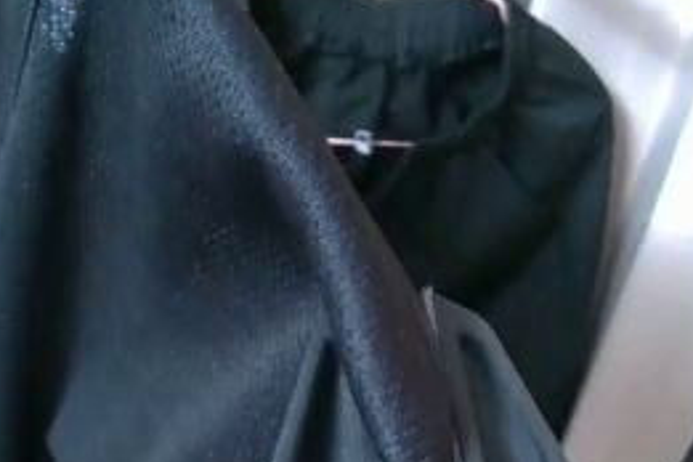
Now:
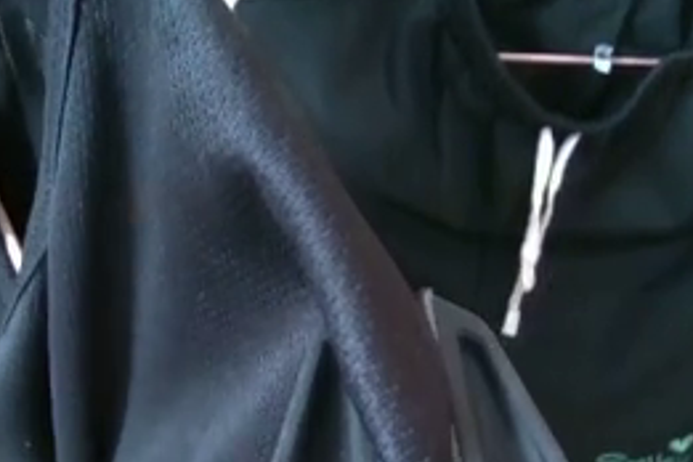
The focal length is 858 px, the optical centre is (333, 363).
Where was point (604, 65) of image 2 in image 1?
[364, 147]
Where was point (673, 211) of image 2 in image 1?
[436, 275]
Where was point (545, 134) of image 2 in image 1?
hidden
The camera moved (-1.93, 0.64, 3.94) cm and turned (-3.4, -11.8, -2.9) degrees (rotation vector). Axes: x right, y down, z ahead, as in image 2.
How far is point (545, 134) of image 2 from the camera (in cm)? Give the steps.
In image 1: hidden, so can't triangulate
Depth by eye ≈ 55.0 cm
